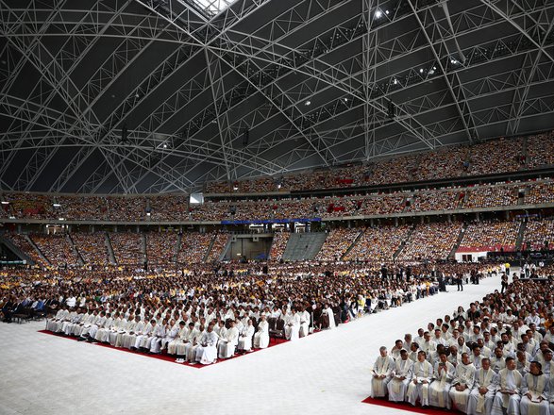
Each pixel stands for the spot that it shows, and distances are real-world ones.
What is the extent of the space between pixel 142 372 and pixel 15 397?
112 inches

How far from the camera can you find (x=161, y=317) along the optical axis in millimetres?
14878

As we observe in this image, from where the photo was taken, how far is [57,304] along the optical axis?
19882mm

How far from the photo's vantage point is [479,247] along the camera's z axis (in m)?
41.9

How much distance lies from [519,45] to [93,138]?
41.9 meters

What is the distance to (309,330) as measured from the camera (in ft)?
51.4

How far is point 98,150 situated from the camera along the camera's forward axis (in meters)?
50.4

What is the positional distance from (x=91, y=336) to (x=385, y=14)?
2886 cm

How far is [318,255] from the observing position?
174ft

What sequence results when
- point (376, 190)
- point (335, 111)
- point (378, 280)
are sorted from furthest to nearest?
1. point (376, 190)
2. point (335, 111)
3. point (378, 280)

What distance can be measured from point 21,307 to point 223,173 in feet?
151

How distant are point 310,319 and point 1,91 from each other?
31.8 metres

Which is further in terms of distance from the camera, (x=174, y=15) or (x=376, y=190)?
(x=376, y=190)

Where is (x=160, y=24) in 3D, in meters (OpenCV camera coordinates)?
(-8.66, -13.65, 29.93)

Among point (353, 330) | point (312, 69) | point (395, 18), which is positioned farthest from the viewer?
point (312, 69)

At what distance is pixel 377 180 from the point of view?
5774cm

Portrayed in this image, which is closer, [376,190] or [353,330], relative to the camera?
[353,330]

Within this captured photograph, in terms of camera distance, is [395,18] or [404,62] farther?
[404,62]

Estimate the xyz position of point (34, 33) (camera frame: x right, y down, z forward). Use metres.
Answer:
(-16.51, -11.87, 27.54)

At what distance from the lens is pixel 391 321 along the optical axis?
17.0 meters

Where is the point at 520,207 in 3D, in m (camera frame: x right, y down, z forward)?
(27.45, 0.05, 43.91)

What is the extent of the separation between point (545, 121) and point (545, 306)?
137 ft

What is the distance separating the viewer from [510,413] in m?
7.12
